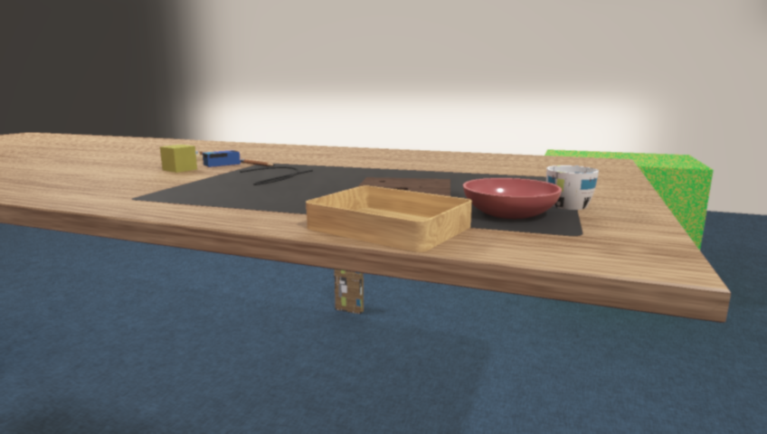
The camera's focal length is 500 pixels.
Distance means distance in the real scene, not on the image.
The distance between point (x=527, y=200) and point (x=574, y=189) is 10.9 cm.
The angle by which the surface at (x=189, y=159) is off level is 90°.
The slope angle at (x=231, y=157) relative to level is 89°.
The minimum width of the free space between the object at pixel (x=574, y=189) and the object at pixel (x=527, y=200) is 0.9 cm.
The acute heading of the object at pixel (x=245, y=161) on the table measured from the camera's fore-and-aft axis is 53°.
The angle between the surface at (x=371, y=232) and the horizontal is 90°.
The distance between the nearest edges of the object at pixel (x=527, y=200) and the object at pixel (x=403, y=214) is 2.3 cm.
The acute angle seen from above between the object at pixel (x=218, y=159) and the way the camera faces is 53°.
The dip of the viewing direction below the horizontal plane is 15°.
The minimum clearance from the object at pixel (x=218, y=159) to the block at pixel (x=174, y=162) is 2.9 cm.
